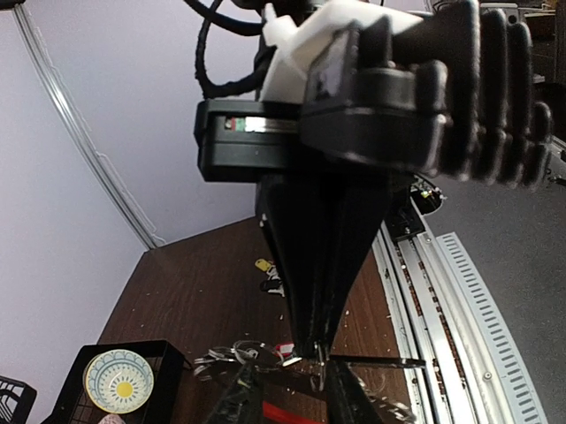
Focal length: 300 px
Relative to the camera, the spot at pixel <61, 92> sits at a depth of 65.0 cm.
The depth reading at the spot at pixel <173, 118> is 72.3 cm.
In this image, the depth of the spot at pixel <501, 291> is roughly 36.2 cm.
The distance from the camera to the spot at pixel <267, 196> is 10.1 cm.
